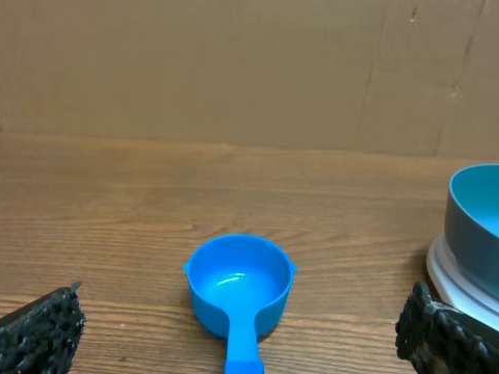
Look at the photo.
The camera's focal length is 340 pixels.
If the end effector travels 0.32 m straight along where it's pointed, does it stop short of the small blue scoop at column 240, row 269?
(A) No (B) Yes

(A)

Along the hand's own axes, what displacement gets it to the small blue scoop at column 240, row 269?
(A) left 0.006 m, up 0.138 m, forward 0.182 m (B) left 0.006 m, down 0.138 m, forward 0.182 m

(B)

